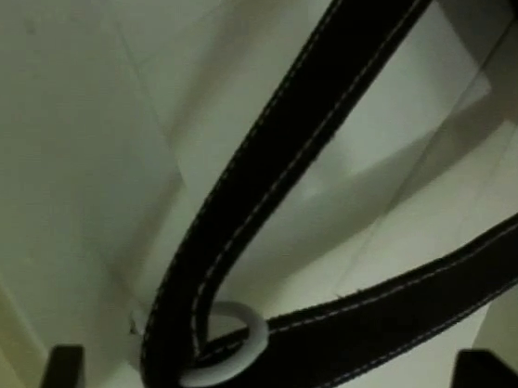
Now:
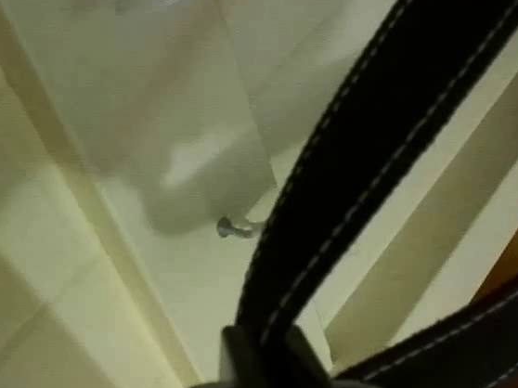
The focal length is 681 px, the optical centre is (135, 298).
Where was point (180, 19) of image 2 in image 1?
hidden
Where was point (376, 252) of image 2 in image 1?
out of view
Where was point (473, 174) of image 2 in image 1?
out of view
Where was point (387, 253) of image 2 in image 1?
out of view
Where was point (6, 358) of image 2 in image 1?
out of view
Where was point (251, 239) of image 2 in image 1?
out of view
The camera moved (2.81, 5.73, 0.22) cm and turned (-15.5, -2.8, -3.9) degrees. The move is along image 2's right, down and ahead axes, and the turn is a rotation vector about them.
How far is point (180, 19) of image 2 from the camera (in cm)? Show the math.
In image 1: hidden, so can't triangulate
Depth: about 26.5 cm
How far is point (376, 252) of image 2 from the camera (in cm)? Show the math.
In image 1: out of view, so can't triangulate
Depth: about 47.7 cm
